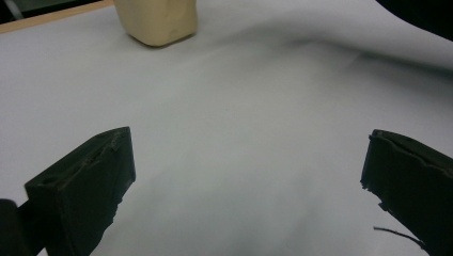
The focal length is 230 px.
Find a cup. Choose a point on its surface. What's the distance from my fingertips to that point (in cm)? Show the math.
Where the fingertips would meet: at (247, 141), depth ≈ 11.2 cm
Cup: at (157, 20), depth ≈ 26.2 cm
Forward = object depth - fingertip depth = 26.2 - 11.2 = 15.0 cm
Right of the fingertips ≈ -8.8 cm
Down from the fingertips ≈ -12.9 cm
Straight-line distance = √(forward² + right² + down²) = √(15.0² + (-8.8)² + (-12.9)²) = 21.7 cm
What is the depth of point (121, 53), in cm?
28.0
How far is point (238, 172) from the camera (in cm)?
17.0
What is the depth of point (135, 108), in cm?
21.4
